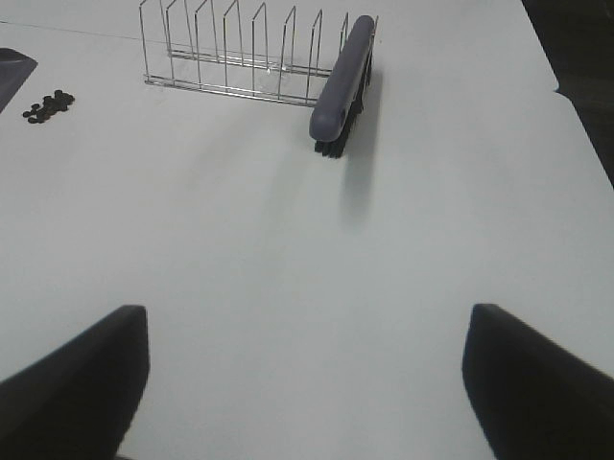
Pick the nearer of the point at 192,178 and the purple brush located at 342,82.
the purple brush located at 342,82

Judge whether the point at 506,270 lies more than 80 centimetres away from the camera.
No.

As seen in the photo, which lies farther from the camera: the point at 446,385 or the point at 200,86?
It's the point at 200,86.

Estimate depth: the point at 332,385.
37.2 centimetres or so.

